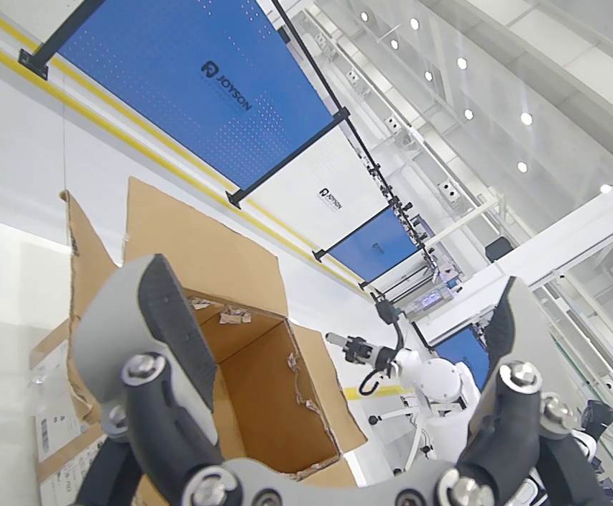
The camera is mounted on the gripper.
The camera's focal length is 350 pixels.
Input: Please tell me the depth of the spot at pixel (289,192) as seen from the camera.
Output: 3.13 m
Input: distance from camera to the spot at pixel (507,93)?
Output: 8.11 m
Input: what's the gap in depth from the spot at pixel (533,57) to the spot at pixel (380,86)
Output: 2.62 m
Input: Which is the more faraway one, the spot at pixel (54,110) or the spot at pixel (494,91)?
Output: the spot at pixel (494,91)
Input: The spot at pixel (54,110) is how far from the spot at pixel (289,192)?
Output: 1.78 m
